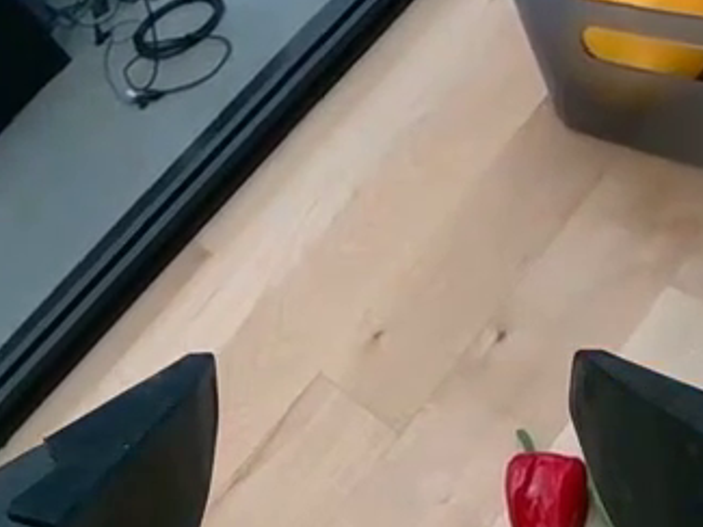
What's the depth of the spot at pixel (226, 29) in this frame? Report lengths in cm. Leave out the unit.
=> 196.9
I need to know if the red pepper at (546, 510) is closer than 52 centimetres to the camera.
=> Yes.
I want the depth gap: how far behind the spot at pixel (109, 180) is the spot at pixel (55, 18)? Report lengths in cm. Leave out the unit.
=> 49.4
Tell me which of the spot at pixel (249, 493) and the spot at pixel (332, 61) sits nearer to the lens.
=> spot at pixel (249, 493)
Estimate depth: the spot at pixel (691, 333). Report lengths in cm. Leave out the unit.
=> 25.0
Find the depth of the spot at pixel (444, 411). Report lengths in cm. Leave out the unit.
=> 26.7
